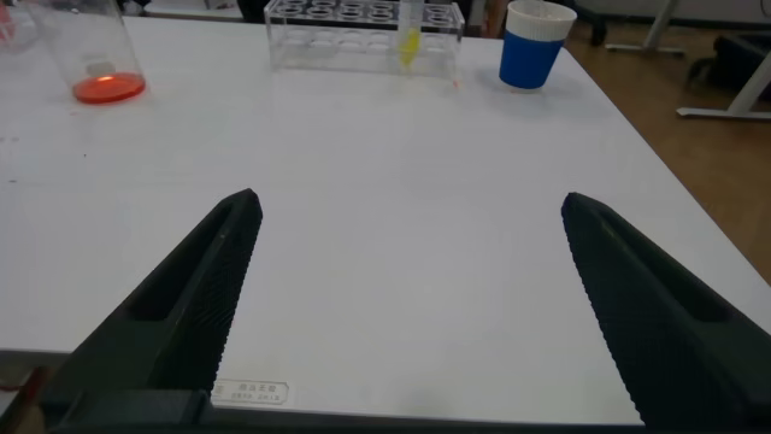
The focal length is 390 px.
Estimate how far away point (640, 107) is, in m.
2.087
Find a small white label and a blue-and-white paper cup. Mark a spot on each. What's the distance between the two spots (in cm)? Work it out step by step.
Small white label: at (247, 392), depth ≈ 20.8 cm
Blue-and-white paper cup: at (539, 19), depth ≈ 42.6 cm
Gap in the image plane ≈ 39.6 cm
Depth gap = 42.6 - 20.8 = 21.8 cm
Straight-line distance = sqrt(gap in the image plane^2 + depth gap^2) = sqrt(39.6^2 + 21.8^2) = 45.2 cm
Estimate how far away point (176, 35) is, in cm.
57.5
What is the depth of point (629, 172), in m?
0.377
